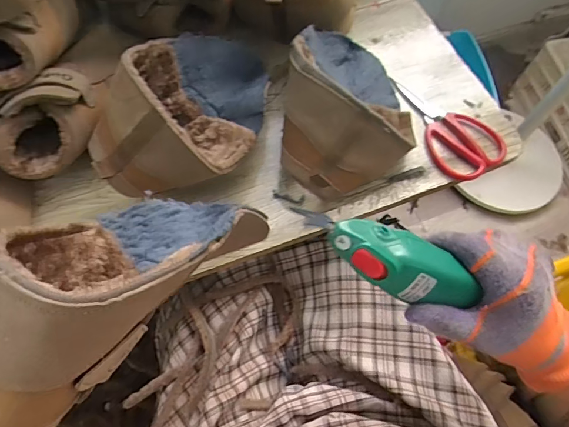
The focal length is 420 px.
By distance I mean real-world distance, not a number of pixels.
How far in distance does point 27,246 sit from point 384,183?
0.40 meters

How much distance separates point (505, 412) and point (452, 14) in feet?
3.49

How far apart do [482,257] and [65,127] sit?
0.43 metres

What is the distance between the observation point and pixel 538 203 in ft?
3.95

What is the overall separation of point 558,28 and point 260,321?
1.48 m

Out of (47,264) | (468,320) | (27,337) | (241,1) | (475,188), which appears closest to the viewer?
(27,337)

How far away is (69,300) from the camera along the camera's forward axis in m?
0.20

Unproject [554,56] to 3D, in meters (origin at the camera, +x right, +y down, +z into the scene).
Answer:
(0.779, -0.453, 1.202)

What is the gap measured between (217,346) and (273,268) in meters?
0.13

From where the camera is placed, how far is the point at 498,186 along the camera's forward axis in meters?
1.29

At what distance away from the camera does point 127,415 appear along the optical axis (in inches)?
28.54

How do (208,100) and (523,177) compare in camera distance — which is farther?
(523,177)

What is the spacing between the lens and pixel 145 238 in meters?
0.38

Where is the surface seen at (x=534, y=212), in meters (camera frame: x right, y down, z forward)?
(0.669, -0.004, 1.117)

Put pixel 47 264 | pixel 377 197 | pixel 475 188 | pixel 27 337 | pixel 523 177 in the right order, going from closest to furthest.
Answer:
pixel 27 337, pixel 47 264, pixel 377 197, pixel 523 177, pixel 475 188

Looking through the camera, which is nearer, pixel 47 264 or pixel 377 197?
pixel 47 264

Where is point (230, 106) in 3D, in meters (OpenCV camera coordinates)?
(-0.070, -0.137, 0.534)

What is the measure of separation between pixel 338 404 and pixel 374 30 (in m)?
0.56

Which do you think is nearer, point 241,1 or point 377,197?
point 377,197

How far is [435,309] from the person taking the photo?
28.4 centimetres

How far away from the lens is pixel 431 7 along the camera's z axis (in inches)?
50.78

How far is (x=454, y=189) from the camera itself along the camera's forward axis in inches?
45.66

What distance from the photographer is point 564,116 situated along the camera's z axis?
1.16 metres
